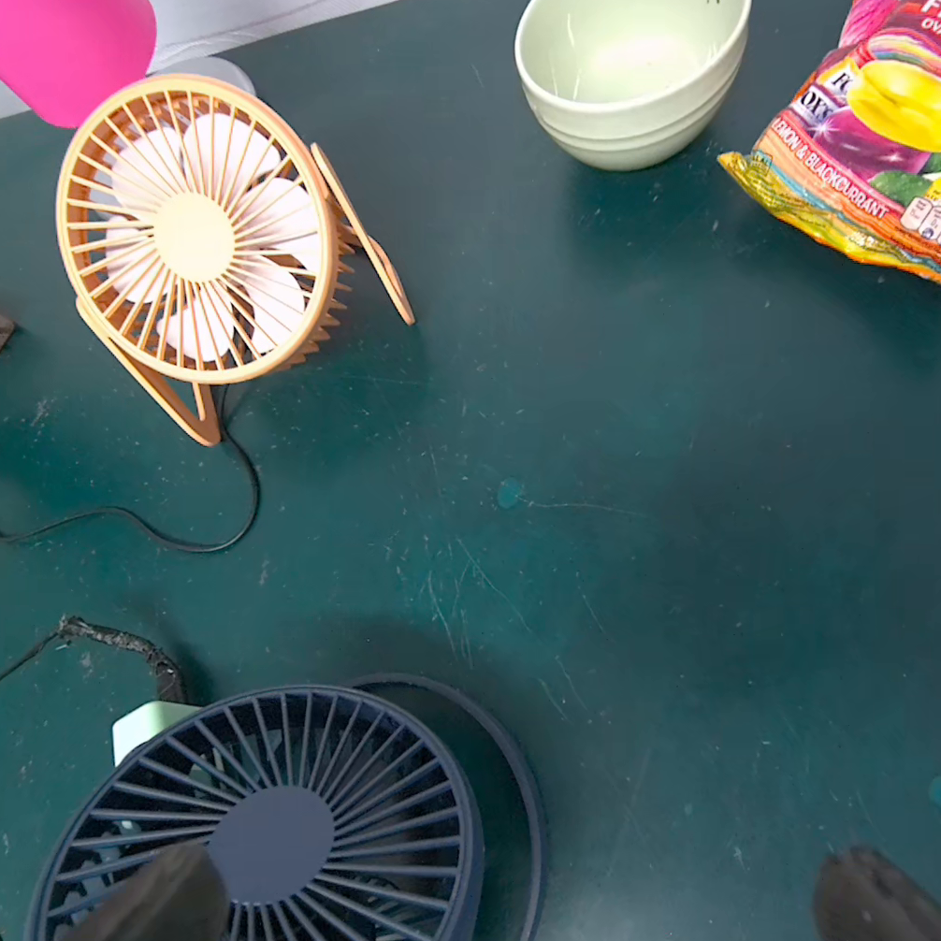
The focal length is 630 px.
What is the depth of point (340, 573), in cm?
33.4
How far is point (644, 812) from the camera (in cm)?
26.0
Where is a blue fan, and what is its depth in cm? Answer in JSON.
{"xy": [320, 792], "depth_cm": 21.1}
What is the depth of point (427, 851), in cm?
20.6
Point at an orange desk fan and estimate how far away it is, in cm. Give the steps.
Pixel: (208, 224)
Edges: (84, 320), (329, 167)
Apparent size = √((329 - 84)² + (320 - 167)²) = 289 px
Actual size ≈ 14.2 cm
Depth = focal length × actual size / apparent size = 630 × 14.2 / 289 = 31.0 cm
